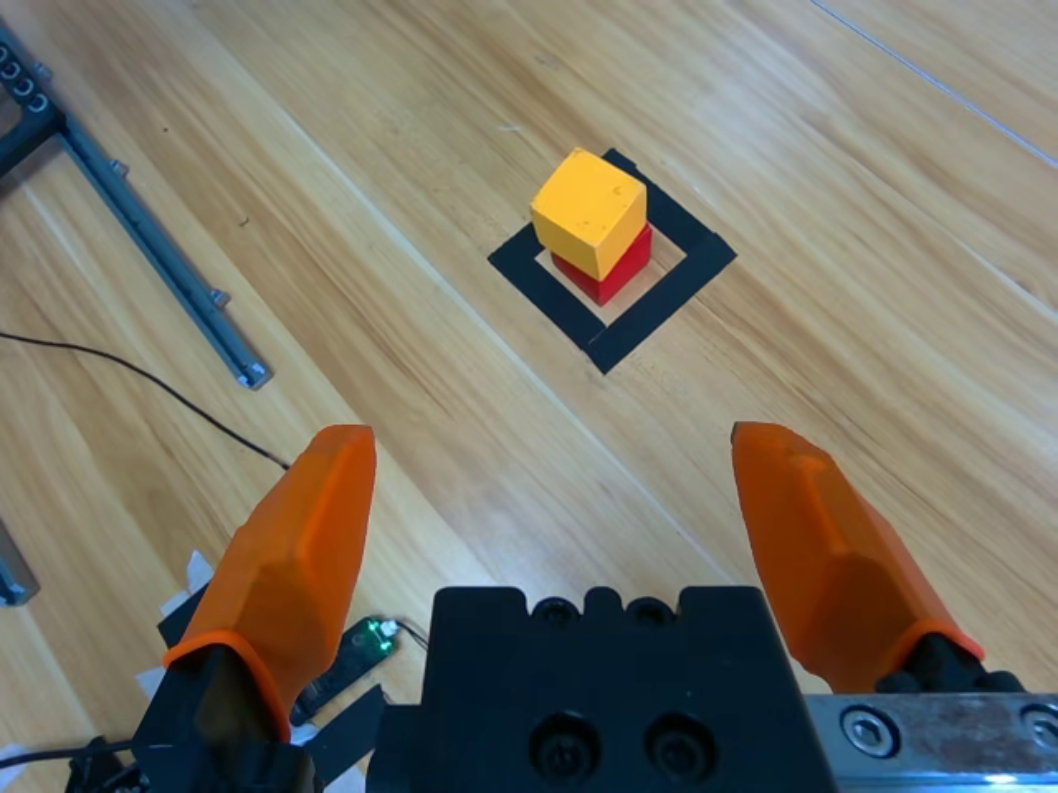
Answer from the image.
the yellow cube @ 589,210 physical width (cm): 5.1
the yellow cube @ 589,210 depth (cm): 30.0
